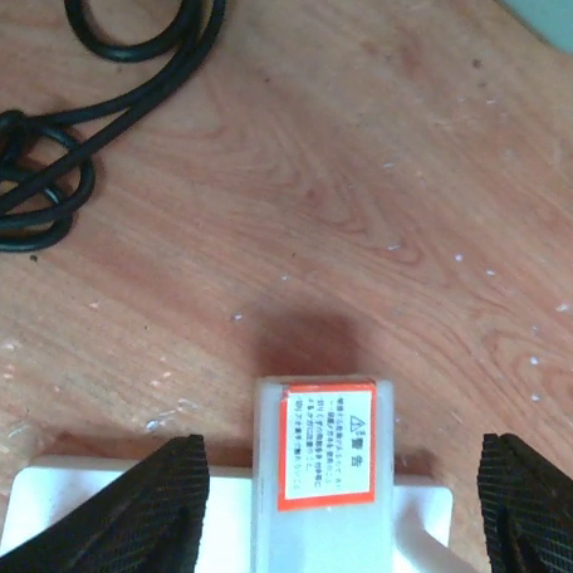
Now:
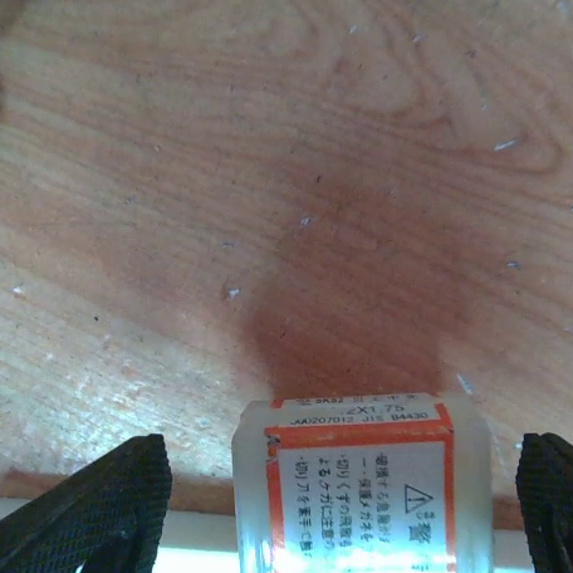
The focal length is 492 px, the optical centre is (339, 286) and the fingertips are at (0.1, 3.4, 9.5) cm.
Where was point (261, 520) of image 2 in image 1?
[274, 436]
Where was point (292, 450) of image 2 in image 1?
[295, 393]
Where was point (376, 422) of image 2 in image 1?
[337, 382]
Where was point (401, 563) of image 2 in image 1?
[346, 462]
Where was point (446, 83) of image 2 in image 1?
[365, 211]
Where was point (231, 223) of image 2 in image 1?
[241, 274]
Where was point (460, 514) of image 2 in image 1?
[377, 433]
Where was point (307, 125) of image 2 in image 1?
[290, 223]
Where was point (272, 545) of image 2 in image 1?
[279, 452]
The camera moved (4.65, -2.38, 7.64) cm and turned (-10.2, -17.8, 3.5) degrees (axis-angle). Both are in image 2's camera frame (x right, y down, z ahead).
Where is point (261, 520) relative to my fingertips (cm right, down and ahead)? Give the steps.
In image 1: (274, 436)
Lens distortion: small
With the camera's turn undone = (274, 436) rotated by (10.2, 17.8, -3.5) degrees = (435, 344)
Parallax in y = 344 - 520 = -176 px
Pixels from centre = 344 - 286 = 58 px
Depth = (focal length * move down - pixels from centre * move ahead) / parallax = (492 * (-2.38) - 58 * 7.64) / (-176) = (-1170.96 - 443.12) / (-176) = -1614.08 / (-176) = 9.2 cm
Right of the camera = (x - centre x) * depth / focal length = (261 - 339) * 9.2 / 492 = -1.5 cm
Down from the camera = (y - centre y) * depth / focal length = (520 - 286) * 9.2 / 492 = 4.4 cm
From the fingertips = (right, down, depth) - fingertips = (-1.5, 4.4, 9.2) - (0.1, 3.4, 9.5) = (-1.6, 1.0, -0.3) cm
Would the fingertips close on that exact spot? yes
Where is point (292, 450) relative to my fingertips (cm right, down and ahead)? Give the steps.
In image 1: (295, 393)
Lens distortion: small
With the camera's turn undone = (295, 393) rotated by (10.2, 17.8, -3.5) degrees = (453, 302)
Parallax in x = 453 - 292 = 161 px
Pixels from centre = 453 - 339 = 114 px
Depth = (focal length * move right - pixels from centre * move ahead) / parallax = (492 * 4.65 - 114 * 7.64) / 161 = (2287.8 - 870.96) / 161 = 1416.84 / 161 = 8.8 cm
Right of the camera = (x - centre x) * depth / focal length = (292 - 339) * 8.8 / 492 = -0.8 cm
Down from the camera = (y - centre y) * depth / focal length = (450 - 286) * 8.8 / 492 = 2.9 cm
From the fingertips = (right, down, depth) - fingertips = (-0.8, 2.9, 8.8) - (0.1, 3.4, 9.5) = (-0.9, -0.5, -0.7) cm
Would the fingertips close on that exact spot? yes
